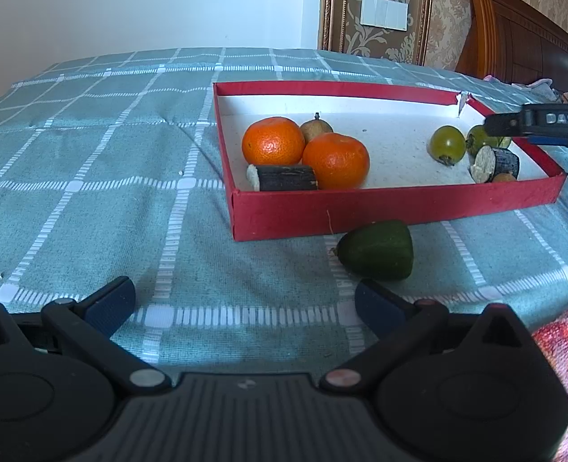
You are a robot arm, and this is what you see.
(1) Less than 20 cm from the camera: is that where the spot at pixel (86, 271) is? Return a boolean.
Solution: True
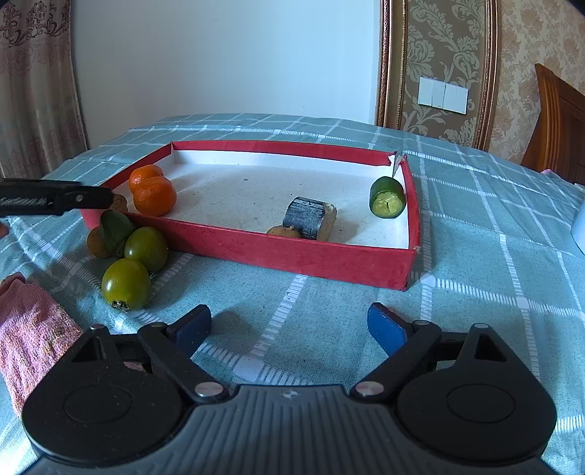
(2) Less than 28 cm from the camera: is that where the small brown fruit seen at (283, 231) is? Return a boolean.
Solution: True
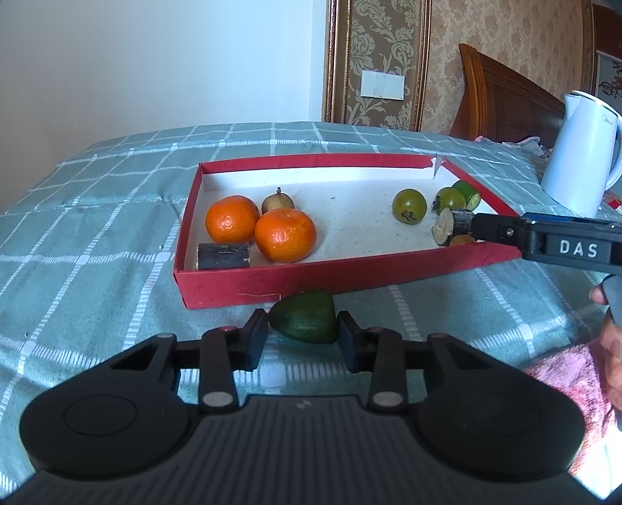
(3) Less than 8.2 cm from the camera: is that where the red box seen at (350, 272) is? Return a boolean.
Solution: False
